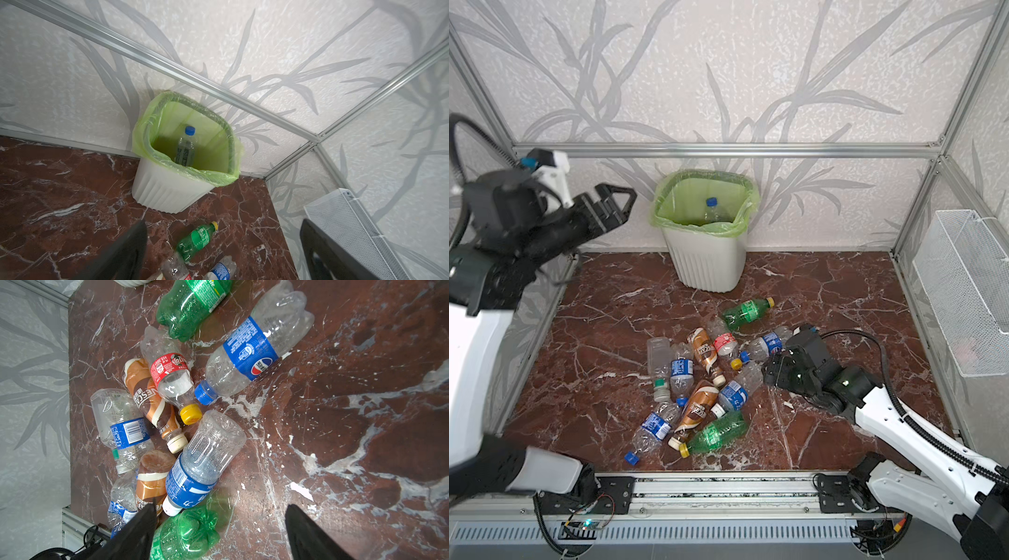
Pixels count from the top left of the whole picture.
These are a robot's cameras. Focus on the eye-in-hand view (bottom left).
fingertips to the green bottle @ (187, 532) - 13.9cm
